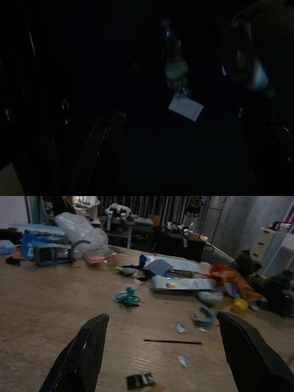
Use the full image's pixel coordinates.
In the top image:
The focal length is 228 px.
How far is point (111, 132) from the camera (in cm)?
9.0
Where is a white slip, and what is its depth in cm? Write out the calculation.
Pixel: (185, 107)
Edge pixels: (171, 100), (199, 113)
Span in pixels = sqrt((199 - 171)**2 + (113 - 100)**2) = 31 px
Actual span ~ 8.1 cm
Distance from the camera = focal length * actual span / span in pixels = 228 * 8.1 / 31 = 59.6 cm
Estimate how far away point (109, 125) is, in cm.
9.0
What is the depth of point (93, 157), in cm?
7.4
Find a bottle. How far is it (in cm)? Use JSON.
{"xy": [176, 68], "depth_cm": 57.2}
